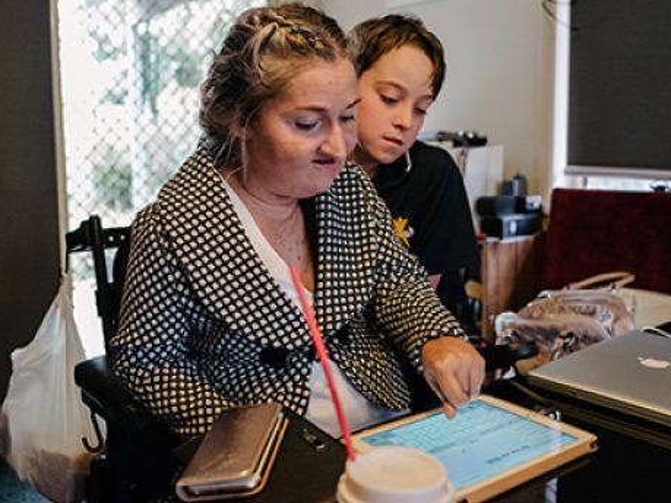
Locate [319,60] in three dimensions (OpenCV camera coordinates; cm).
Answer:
(-2, -26, 96)

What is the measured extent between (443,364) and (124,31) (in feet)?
7.50

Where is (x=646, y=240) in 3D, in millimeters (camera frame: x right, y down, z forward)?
(989, -35, 2293)

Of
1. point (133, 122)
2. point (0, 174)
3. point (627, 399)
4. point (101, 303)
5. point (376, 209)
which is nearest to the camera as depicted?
point (627, 399)

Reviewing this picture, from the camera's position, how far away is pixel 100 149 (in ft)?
8.97

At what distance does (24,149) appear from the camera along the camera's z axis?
2.40 metres

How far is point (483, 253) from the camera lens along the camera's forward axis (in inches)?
97.6

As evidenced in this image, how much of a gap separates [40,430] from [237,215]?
115 cm

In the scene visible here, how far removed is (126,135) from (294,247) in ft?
6.33

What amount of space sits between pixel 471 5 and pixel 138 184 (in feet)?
4.94

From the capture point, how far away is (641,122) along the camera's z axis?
7.97ft

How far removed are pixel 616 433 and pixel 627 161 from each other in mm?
1853

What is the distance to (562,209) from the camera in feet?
8.13

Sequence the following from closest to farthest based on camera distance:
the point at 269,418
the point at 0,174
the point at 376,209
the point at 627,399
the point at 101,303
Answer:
the point at 269,418 < the point at 627,399 < the point at 376,209 < the point at 101,303 < the point at 0,174

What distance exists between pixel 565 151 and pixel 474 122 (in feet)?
1.31

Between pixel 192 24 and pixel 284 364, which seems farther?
pixel 192 24

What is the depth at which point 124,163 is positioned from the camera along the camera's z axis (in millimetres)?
2808

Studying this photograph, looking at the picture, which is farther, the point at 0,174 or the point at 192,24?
the point at 192,24

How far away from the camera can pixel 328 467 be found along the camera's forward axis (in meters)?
0.63

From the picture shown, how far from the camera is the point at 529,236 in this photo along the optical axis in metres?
2.62

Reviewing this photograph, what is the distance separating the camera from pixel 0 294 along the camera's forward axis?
2.40m

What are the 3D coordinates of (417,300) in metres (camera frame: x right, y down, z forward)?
(0.12, 0.07, 1.05)

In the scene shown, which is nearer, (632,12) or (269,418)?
(269,418)
